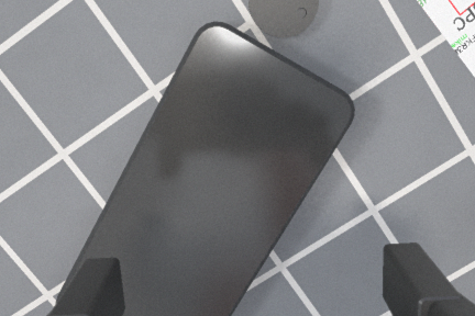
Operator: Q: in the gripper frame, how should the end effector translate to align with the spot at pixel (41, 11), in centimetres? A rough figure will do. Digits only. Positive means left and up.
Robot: [+8, +8]
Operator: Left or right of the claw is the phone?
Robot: left
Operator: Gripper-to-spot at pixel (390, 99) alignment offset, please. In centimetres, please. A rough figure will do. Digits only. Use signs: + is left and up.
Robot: [-6, +4]
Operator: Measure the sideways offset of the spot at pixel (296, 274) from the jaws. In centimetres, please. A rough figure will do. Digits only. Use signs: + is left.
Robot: -2
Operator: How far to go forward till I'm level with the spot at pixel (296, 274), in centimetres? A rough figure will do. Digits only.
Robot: 8
